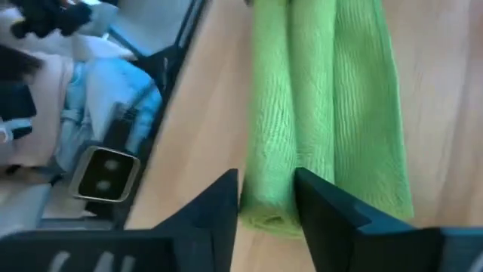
Tell me the sideways offset of the lime-green towel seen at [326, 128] relative to the end effector. Give it in cm.
right by 2.6 cm
In the direction the fingers point, how far is the lime-green towel ahead of the jaws? Give it in cm.
roughly 1.0 cm
Vertically, in the tool's frame, how far is it from the tool tip's line to the lime-green towel? Give it in cm.
up by 2.0 cm
